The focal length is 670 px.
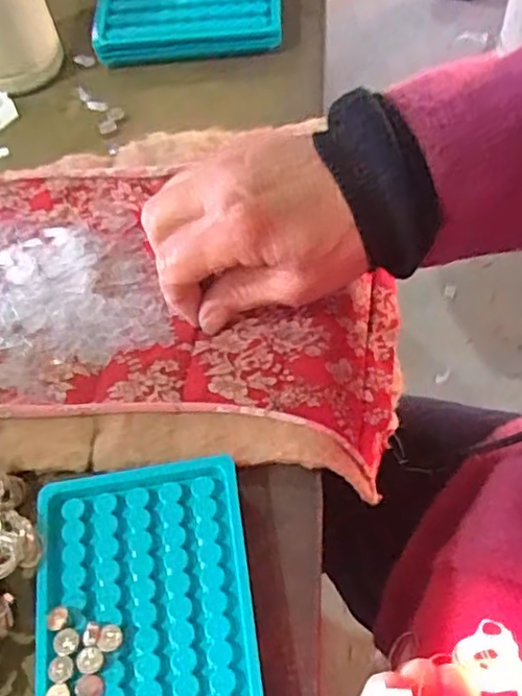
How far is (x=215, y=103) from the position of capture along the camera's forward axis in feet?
1.660

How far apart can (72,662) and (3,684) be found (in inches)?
1.73

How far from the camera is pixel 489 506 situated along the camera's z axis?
40.1cm

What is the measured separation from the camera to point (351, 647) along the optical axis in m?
0.914

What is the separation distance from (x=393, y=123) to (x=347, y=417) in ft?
0.447

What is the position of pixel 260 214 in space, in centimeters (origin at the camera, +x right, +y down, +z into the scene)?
(0.1, -5.3, 32.0)

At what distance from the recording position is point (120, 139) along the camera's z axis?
0.494 metres

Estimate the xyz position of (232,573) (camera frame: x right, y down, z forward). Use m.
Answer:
(-0.012, 0.104, 0.289)

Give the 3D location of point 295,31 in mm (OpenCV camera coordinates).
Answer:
(27, -210, 536)

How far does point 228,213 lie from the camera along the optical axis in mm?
321

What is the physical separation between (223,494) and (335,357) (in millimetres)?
102

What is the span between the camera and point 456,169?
321 mm

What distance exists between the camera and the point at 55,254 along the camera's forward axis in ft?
1.384

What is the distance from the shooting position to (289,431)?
332 millimetres

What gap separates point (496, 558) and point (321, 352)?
6.16 inches

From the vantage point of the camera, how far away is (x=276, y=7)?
53.3 cm

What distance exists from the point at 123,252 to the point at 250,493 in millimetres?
174
